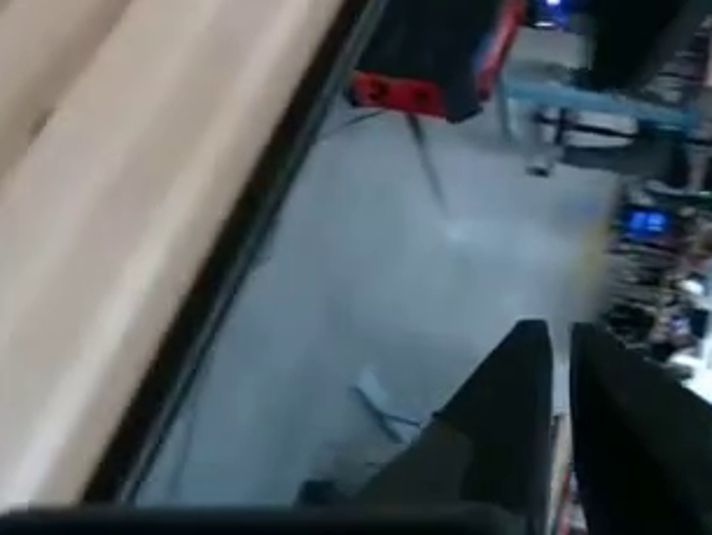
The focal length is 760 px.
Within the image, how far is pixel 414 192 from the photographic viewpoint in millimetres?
2684

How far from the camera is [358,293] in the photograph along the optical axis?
97.40 inches

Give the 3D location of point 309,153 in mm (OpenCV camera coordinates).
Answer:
(-29, -78, 524)

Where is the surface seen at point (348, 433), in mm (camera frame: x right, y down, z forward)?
(-10, 564, 2685)

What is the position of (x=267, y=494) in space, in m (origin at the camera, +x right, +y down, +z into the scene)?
(-0.240, 0.649, 2.305)

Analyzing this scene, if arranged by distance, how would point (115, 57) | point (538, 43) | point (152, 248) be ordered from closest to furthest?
point (115, 57), point (152, 248), point (538, 43)

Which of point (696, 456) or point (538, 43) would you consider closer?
point (696, 456)

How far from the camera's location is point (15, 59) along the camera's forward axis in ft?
1.05

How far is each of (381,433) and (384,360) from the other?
0.32 metres

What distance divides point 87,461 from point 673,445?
389 mm

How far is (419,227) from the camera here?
9.210 ft

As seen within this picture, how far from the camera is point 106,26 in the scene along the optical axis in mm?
354

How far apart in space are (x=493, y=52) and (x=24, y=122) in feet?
5.36

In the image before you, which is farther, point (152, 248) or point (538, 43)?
point (538, 43)

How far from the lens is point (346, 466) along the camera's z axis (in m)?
2.74

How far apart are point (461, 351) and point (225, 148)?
3.22 meters

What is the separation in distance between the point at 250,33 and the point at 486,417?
1.336 feet

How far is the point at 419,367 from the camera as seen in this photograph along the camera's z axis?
3153mm

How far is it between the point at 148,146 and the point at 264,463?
1.95 m

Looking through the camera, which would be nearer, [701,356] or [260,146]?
[260,146]

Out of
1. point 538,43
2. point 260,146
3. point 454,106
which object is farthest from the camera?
point 538,43

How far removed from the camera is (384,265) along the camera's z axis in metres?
2.60

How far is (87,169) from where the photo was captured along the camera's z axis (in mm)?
365
